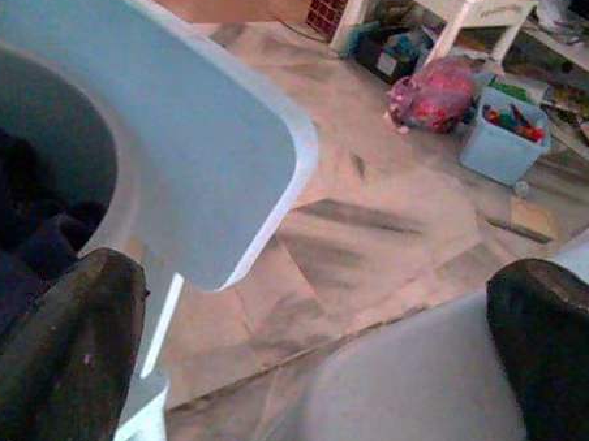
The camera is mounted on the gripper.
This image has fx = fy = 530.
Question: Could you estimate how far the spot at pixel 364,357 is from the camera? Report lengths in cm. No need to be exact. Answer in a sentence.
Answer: Relative to the camera, the spot at pixel 364,357 sits at a depth of 9cm.

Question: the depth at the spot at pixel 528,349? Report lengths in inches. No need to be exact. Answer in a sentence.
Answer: The spot at pixel 528,349 has a depth from the camera of 3in.

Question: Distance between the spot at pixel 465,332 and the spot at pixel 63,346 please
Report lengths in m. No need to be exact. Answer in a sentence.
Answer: The real-world distance between the spot at pixel 465,332 and the spot at pixel 63,346 is approximately 0.07m.

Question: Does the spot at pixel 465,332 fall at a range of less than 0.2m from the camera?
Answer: yep

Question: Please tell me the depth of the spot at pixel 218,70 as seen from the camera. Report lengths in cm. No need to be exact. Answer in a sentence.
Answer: Along the camera's viewing axis, the spot at pixel 218,70 is 40cm out.

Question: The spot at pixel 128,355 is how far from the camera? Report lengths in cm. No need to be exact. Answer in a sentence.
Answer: From the lens, the spot at pixel 128,355 is about 9cm away.

